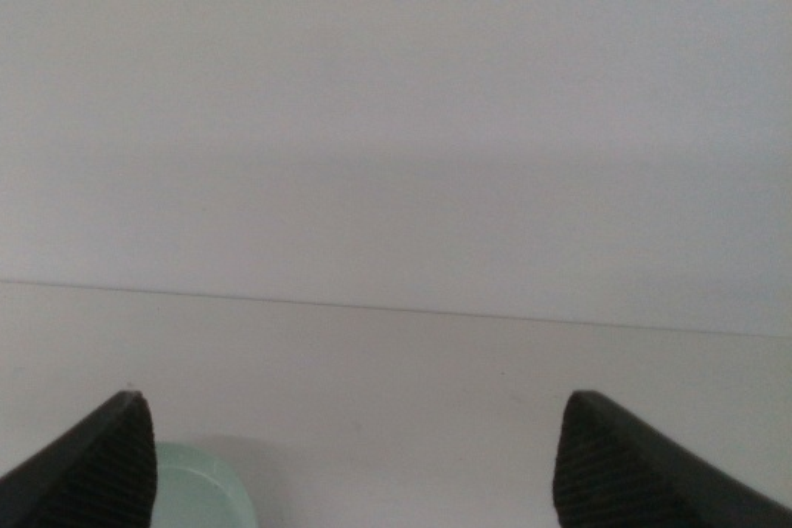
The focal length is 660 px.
How far up or down in the gripper frame must the TCP shift to be aligned with the green bowl @ (202, 494) (mm)? Tell me briefly.
Answer: It's 262 mm down.
Do we move right or left to line up with the green bowl @ (202, 494)? Tell me briefly.
Answer: Looks like left.
What advance is still needed to bring the fingertips level with the green bowl @ (202, 494) (mm)? Tell me briefly.
Answer: About 313 mm along the axis.
